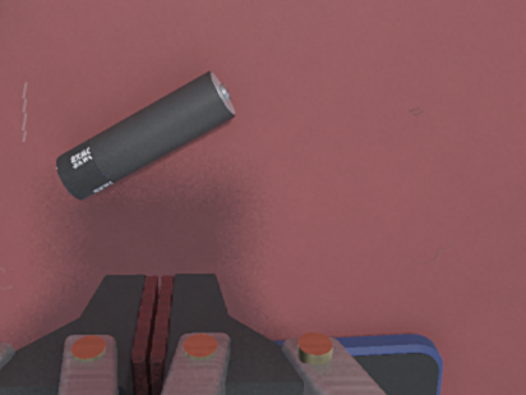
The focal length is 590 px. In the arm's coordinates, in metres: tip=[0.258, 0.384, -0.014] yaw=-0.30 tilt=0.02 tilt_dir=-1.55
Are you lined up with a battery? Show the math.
Battery: pixel (146, 136)
Where the gripper would land: (181, 149)
Gap right in the image ≈ -0.008 m
Gap up in the image ≈ 0.010 m
Image right, in the arm's axes = (cos(yaw), sin(yaw)) = (cos(-0.30), sin(-0.30)) = (0.955, -0.296)
Image up, in the arm's axes = (-sin(yaw), cos(yaw)) = (0.296, 0.955)
Move = gap right * image right + gap up * image up = -0.008 * (0.955, -0.296) + 0.010 * (0.296, 0.955) = (-0.005, 0.012) m
Goal = tip + move = (0.258, 0.384) + (-0.005, 0.012) = (0.253, 0.396) m
Distance to move = sqrt((-0.005)^2 + 0.012^2) = 0.013 m
Lined up (within 0.02 m)? 0.013 < 0.02, so yes
